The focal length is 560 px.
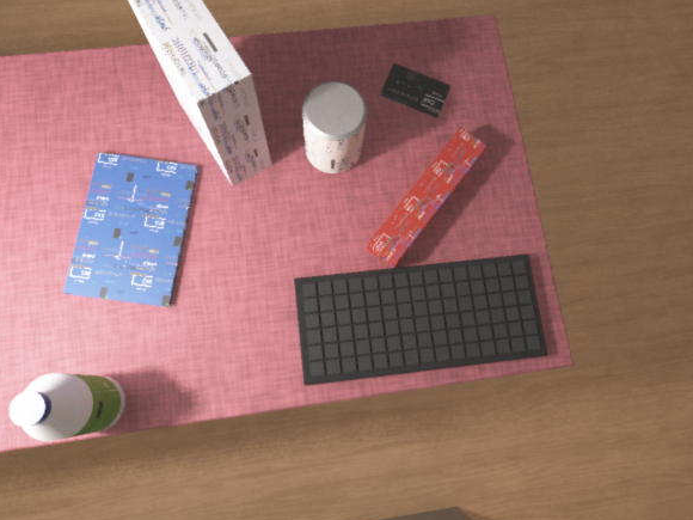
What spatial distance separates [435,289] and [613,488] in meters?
1.230

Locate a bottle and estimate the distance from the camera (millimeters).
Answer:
(68, 405), 535 millimeters

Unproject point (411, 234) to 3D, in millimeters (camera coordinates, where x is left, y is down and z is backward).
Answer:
(-80, -31, -680)

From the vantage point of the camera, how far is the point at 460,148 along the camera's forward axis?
2.322 ft

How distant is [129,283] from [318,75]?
37.0 centimetres

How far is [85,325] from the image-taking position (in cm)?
67.6

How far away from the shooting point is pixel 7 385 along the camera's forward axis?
657mm

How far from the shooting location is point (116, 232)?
0.691m

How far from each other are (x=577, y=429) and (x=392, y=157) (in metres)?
1.203

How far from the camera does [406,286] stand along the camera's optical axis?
68.9 cm

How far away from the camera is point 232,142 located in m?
0.615

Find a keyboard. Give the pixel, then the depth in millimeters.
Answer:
(417, 318), 679 millimeters

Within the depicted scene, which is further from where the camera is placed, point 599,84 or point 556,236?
point 599,84

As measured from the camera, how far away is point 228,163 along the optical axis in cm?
65.4

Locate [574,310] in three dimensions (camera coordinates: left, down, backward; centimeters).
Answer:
(-68.5, 15.1, -165.6)

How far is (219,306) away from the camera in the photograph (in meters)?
0.688

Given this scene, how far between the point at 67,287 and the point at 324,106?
1.226 feet

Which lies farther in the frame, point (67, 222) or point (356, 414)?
point (356, 414)

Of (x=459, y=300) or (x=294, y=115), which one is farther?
(x=294, y=115)

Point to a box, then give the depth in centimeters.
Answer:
[425, 197], 69.1 centimeters
